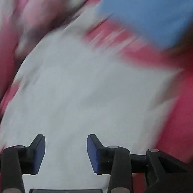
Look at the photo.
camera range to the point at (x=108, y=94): 261mm
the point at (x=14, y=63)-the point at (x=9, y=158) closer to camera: The point at (x=9, y=158)
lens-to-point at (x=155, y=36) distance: 176mm
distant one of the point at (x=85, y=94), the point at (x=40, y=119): The point at (x=40, y=119)
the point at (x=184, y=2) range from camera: 161mm
